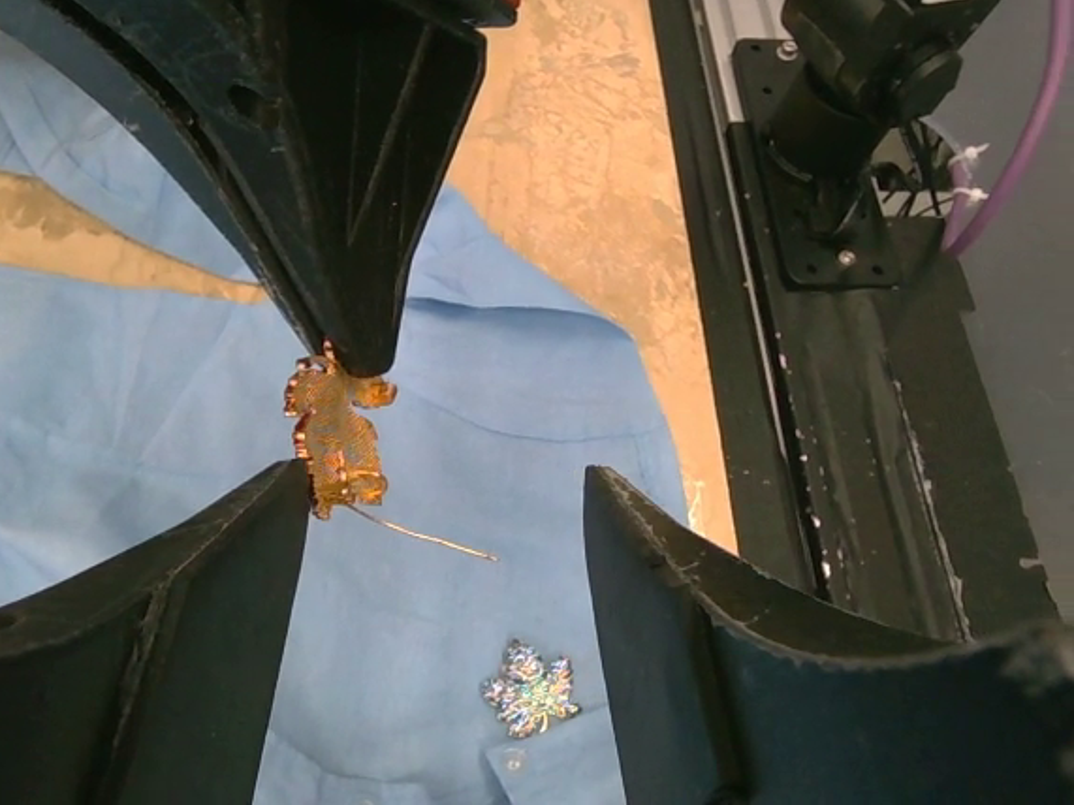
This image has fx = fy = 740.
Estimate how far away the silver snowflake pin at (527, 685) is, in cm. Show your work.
True size ≈ 4.0 cm
Edges: (490, 704), (571, 664)
Apparent size = √((571 - 490)² + (704 - 664)²) = 90 px
Depth = focal length × true size / apparent size = 740 × 4.0 / 90 = 32.9 cm
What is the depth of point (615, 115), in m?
0.486
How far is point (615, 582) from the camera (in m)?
0.115
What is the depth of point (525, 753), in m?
0.303
